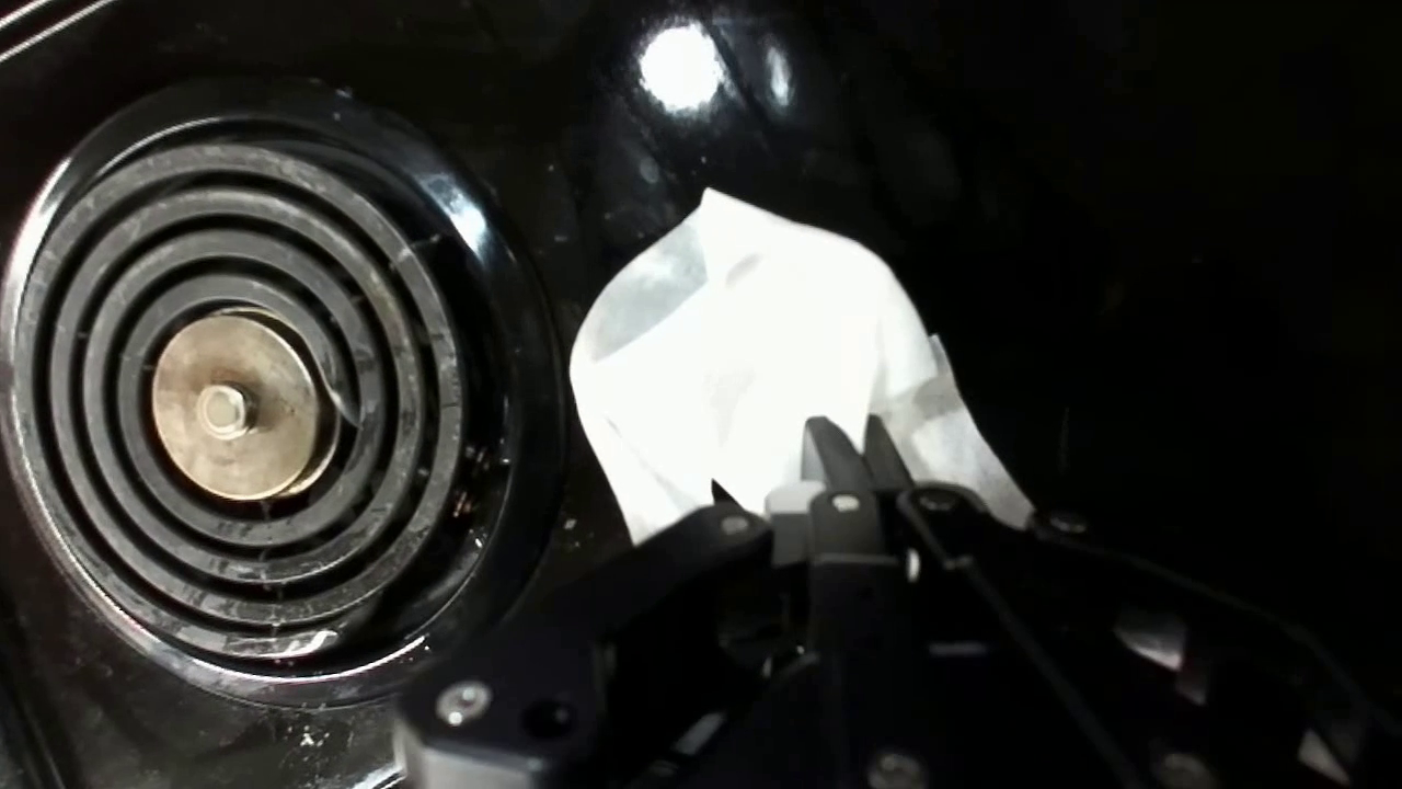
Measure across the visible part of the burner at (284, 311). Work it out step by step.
Physical span ≈ 18.3 cm
Opposite edges: (284, 84), (284, 700)
Span in the image = 700 - 84 = 616 px
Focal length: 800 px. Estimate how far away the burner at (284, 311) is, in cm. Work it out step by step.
Distance from the camera = focal length × physical span / span in the image = 800 × 18.3 / 616 = 23.8 cm
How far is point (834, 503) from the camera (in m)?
0.128
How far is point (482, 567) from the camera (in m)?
0.230
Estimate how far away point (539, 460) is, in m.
0.225
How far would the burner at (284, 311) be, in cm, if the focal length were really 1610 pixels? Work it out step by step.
Distance from the camera = focal length × physical span / span in the image = 1610 × 18.3 / 616 = 47.8 cm
